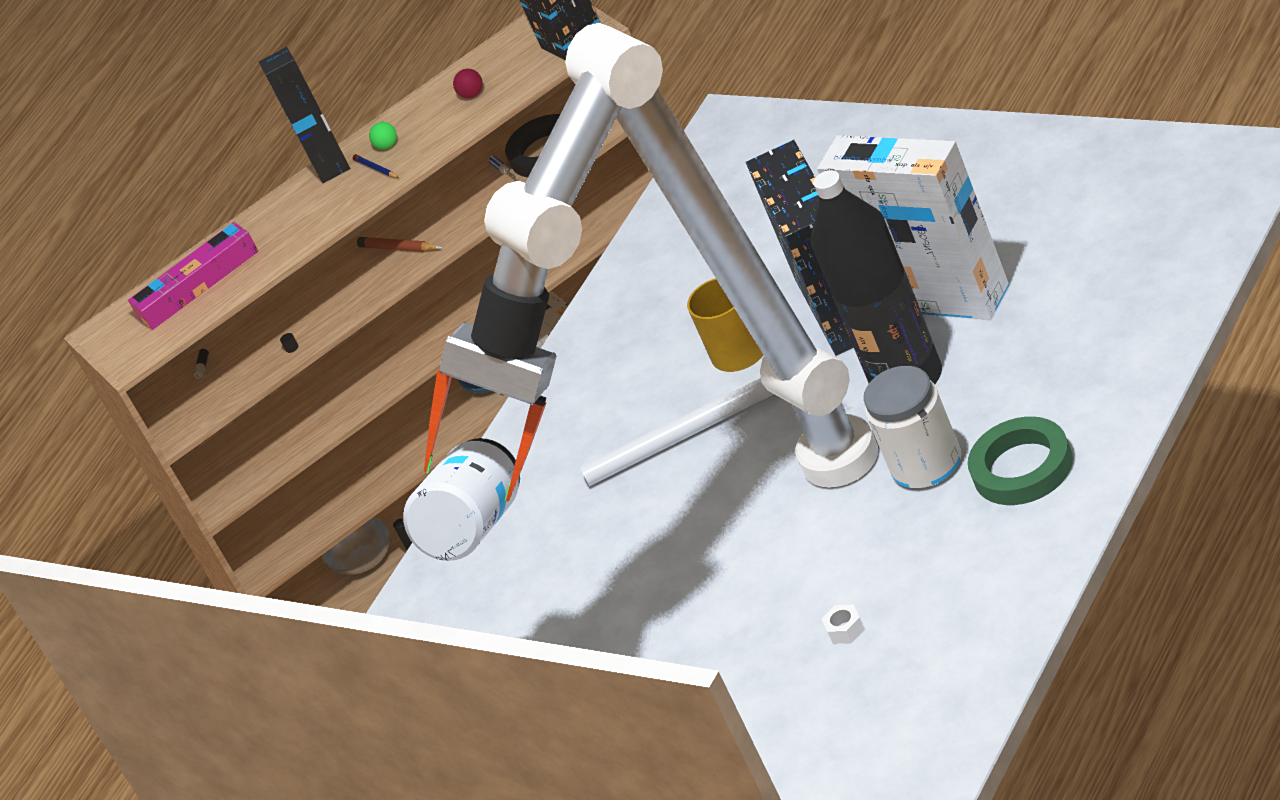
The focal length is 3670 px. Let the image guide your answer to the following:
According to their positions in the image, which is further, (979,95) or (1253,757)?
(979,95)

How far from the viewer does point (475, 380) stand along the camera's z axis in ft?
12.537

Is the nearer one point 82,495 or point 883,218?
point 883,218

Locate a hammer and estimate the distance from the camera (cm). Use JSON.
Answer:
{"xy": [675, 431], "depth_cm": 434.1}

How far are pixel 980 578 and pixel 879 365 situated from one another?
0.335m

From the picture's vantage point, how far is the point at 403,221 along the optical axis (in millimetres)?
5373

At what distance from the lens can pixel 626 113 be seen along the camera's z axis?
12.551ft

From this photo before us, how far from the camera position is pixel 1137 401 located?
414.0 cm

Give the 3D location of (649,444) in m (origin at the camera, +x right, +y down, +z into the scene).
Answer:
(0.011, 0.053, 4.341)

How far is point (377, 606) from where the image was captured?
4.330m

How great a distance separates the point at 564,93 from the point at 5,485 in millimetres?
1388

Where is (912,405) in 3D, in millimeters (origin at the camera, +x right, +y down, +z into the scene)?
(303, 6, 4078)

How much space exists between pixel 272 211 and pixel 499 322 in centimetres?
151.9

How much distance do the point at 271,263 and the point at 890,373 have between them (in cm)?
130.9

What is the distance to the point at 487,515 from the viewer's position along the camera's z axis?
3.843 m

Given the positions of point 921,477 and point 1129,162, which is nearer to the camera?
point 921,477

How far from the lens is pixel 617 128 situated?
5358 mm

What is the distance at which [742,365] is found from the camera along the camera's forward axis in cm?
441.0

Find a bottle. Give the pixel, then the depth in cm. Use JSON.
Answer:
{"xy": [869, 283], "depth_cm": 415.5}
